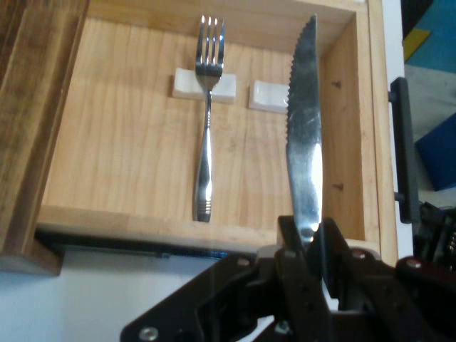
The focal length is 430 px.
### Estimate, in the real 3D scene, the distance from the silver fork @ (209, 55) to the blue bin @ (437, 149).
About 90.6 centimeters.

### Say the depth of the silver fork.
About 51.4 centimeters.

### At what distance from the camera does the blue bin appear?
About 119.4 centimeters.

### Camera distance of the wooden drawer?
About 47.2 centimeters.

